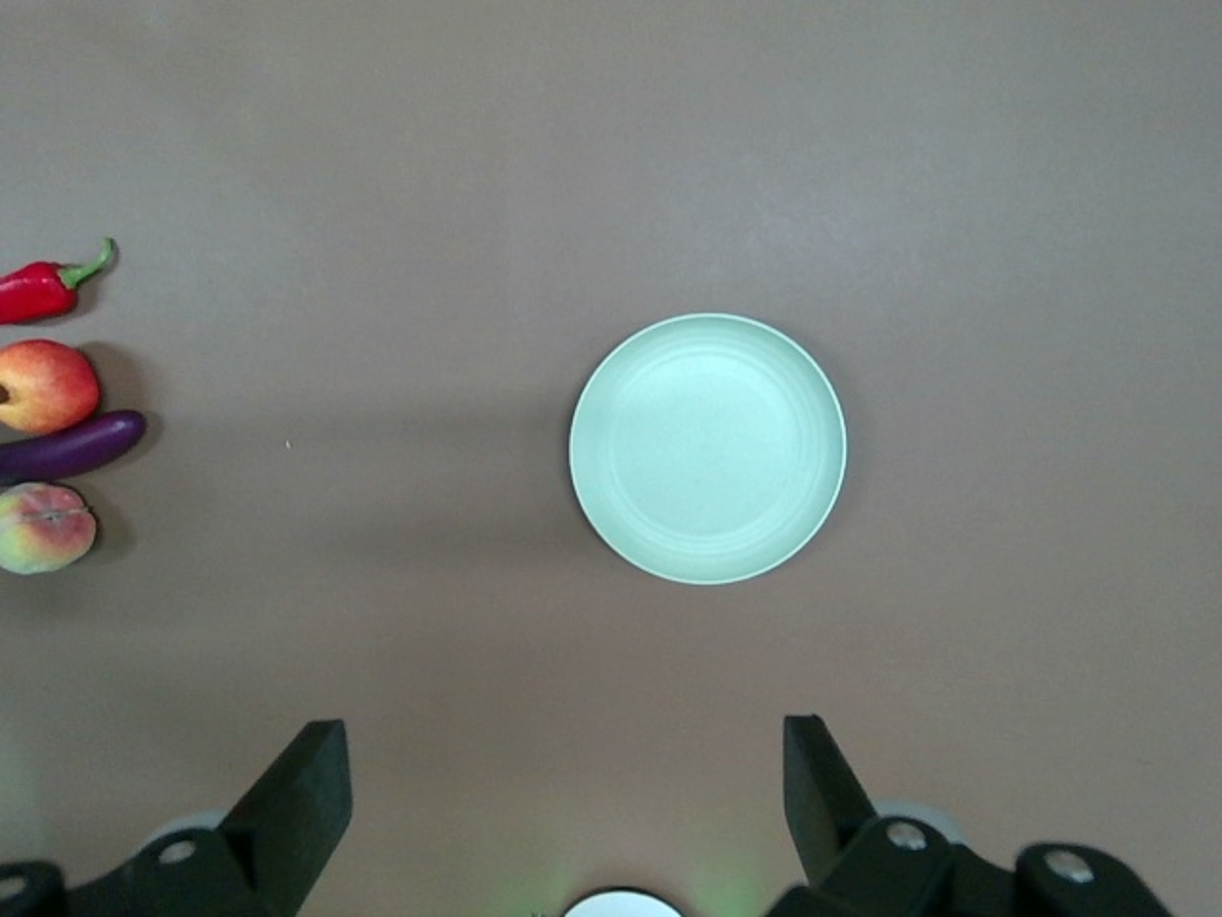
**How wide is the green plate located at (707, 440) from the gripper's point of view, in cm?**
Best guess: 22.5 centimeters.

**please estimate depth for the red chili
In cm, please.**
Roughly 60.6 centimeters.

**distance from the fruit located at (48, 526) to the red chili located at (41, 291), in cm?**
Close to 19.4 centimeters.

